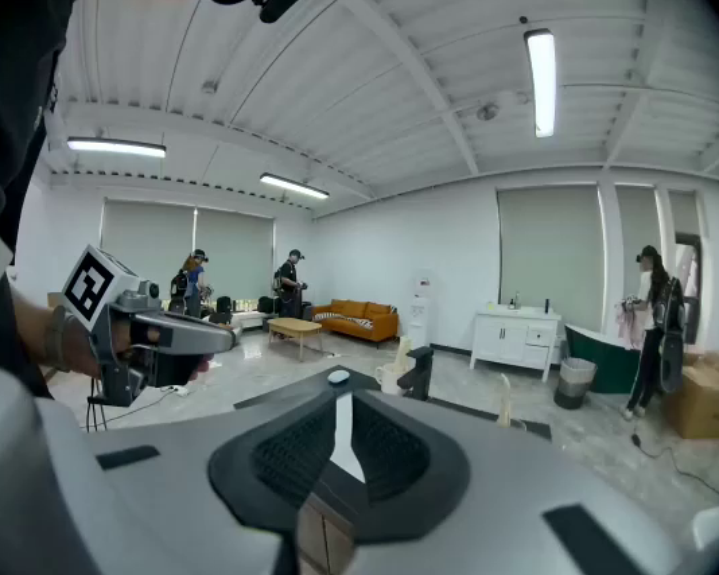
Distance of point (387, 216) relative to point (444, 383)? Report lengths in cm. 302
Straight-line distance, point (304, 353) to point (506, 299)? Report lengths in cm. 309
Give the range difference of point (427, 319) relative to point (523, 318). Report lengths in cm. 100
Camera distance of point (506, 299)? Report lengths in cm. 262
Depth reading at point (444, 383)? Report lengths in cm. 208
